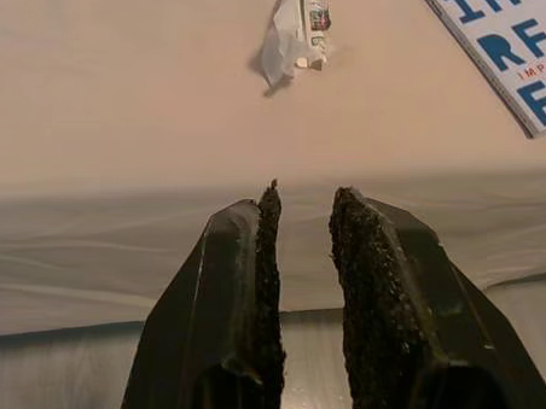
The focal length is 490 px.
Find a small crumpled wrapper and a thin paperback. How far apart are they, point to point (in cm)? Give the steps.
Small crumpled wrapper: pixel (294, 12), depth: about 41.6 cm
Thin paperback: pixel (526, 19), depth: about 44.5 cm
Gap in the image plane: about 21.6 cm
Depth gap = 44.5 - 41.6 = 2.9 cm
Total distance = sqrt(gap in the image plane^2 + depth gap^2) = sqrt(21.6^2 + 2.9^2) = 21.8 cm
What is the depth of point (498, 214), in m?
0.45
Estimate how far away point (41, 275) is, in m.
0.42
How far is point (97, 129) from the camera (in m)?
0.37
